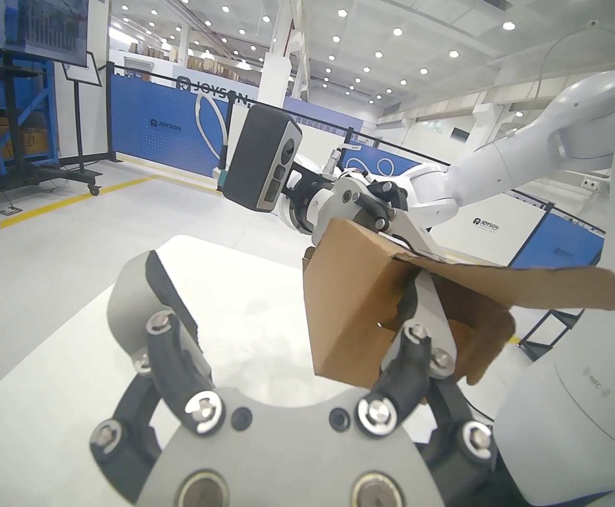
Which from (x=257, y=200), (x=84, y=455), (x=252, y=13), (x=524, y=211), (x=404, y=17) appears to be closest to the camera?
(x=257, y=200)

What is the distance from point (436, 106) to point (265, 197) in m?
6.936

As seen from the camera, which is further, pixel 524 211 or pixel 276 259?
pixel 524 211

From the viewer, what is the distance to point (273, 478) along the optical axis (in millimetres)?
48

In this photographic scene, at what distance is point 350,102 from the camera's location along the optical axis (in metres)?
5.859

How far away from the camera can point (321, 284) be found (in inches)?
6.37

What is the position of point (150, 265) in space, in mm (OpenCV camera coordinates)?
(-60, 3, 94)

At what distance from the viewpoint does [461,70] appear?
4.527 m

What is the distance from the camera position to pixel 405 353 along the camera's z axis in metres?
0.075

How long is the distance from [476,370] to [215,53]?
6.653m

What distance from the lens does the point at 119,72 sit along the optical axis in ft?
9.215

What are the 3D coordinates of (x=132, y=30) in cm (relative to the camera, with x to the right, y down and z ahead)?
(-263.4, -371.5, 336.8)

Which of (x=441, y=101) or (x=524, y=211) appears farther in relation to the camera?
(x=441, y=101)

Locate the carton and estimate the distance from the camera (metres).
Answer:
[357, 297], 0.114 metres

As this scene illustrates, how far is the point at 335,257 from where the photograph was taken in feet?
0.516

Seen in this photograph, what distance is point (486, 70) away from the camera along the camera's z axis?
4.290 m

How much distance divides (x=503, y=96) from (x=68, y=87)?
22.464ft

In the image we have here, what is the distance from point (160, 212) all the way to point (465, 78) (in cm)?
649.4
